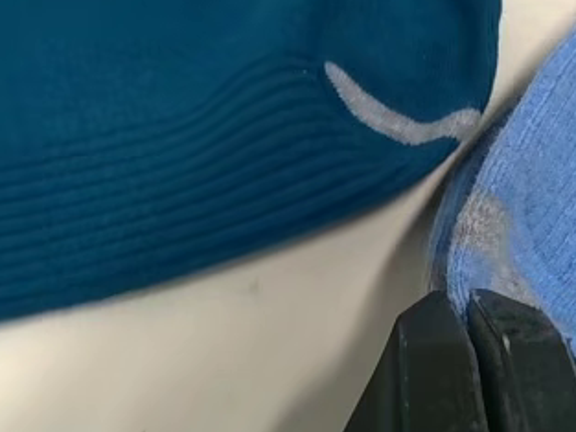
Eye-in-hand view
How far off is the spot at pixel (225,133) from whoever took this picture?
0.127 m
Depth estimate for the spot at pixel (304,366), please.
0.125 m
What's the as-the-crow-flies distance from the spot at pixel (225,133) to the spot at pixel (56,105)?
0.029 m
